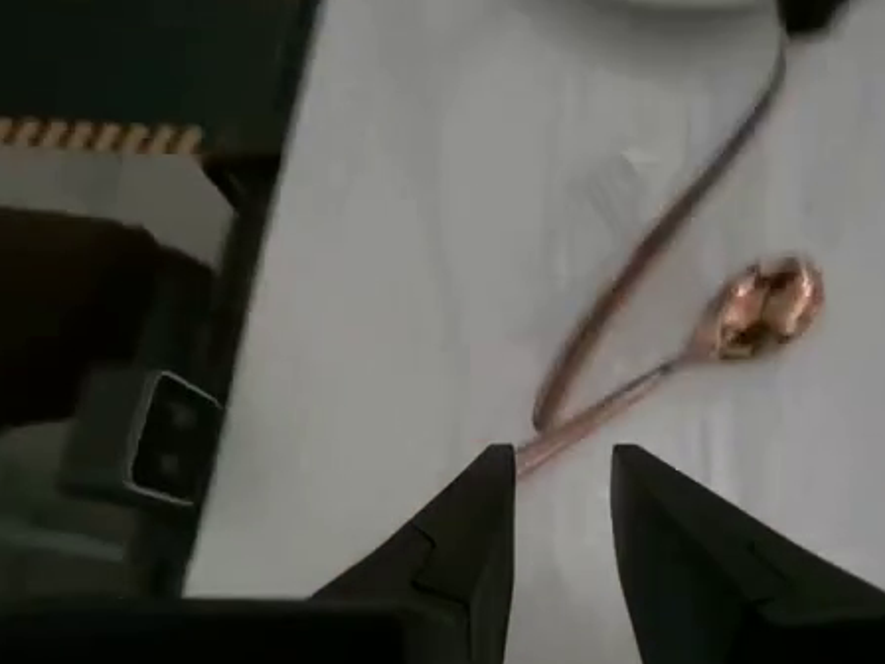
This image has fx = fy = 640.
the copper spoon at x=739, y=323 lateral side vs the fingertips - Right.
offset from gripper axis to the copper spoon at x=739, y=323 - 82mm to the right / 20mm down.
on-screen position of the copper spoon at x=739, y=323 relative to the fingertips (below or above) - Above.
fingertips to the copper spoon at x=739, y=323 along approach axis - 142mm.
